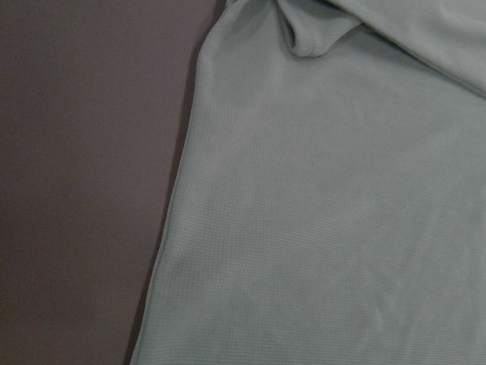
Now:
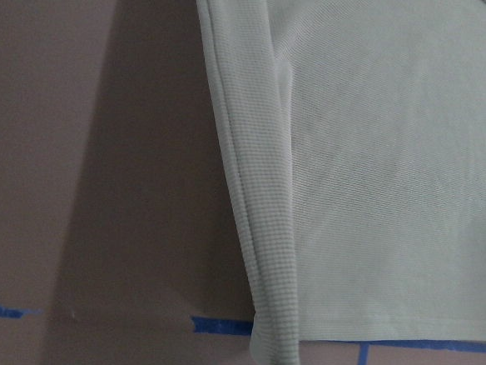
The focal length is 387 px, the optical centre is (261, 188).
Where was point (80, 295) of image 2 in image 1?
out of view
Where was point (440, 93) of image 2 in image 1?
out of view
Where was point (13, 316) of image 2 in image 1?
out of view
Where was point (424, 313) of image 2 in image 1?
out of view
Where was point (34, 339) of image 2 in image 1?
out of view
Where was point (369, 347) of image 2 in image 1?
out of view
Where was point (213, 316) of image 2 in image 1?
out of view
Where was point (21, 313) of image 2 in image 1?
out of view
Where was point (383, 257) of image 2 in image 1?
out of view
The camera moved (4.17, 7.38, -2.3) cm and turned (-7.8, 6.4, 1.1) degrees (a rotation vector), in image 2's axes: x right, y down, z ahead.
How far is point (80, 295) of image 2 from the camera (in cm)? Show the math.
Match in image 1: out of view, so can't triangulate
Depth by eye ≈ 22.1 cm
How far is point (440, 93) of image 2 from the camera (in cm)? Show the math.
Match in image 1: out of view, so can't triangulate
Depth by eye ≈ 39.5 cm
